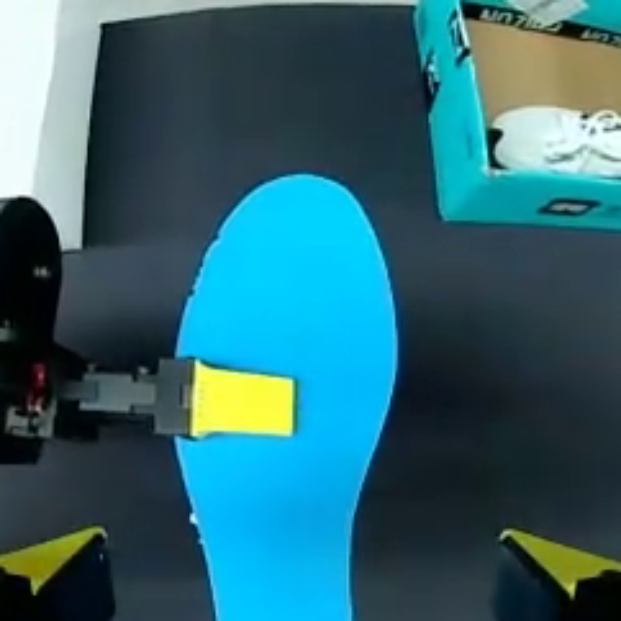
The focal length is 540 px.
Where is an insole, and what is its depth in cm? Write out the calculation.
Position in the image: (291, 458)
Edge pixels: (177, 460), (370, 464)
Size in pixels = sqrt((370 - 177)**2 + (464 - 460)**2) = 193 px
Actual size ~ 7.4 cm
Distance = focal length * actual size / size in pixels = 540 * 7.4 / 193 = 20.7 cm
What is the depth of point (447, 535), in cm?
55.6
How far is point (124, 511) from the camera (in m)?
0.549
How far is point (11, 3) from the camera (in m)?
0.431
